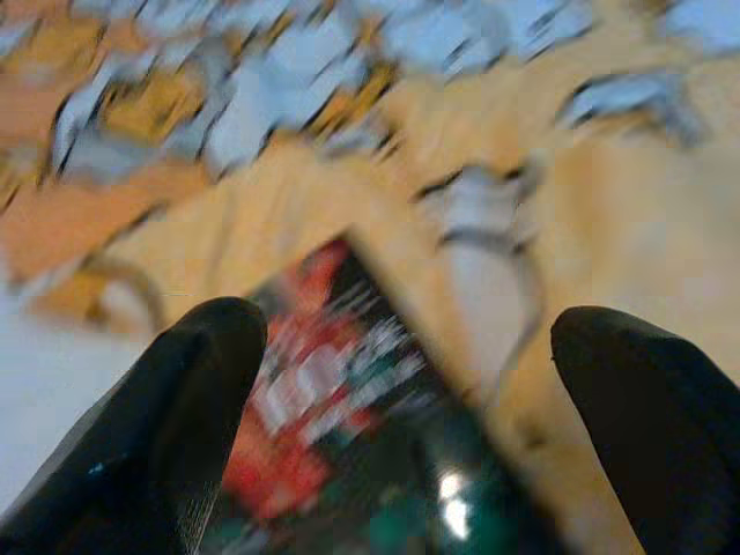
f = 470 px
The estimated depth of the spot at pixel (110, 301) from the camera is 30.2cm.
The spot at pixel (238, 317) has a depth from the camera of 9.2cm.
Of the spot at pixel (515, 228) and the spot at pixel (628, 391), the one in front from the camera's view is the spot at pixel (628, 391).
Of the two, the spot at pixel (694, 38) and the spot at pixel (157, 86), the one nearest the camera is the spot at pixel (694, 38).
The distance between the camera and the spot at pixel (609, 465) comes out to 8.4cm.
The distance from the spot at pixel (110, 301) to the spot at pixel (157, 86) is 26.9cm.
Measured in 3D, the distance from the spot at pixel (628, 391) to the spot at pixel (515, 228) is 17.9cm.
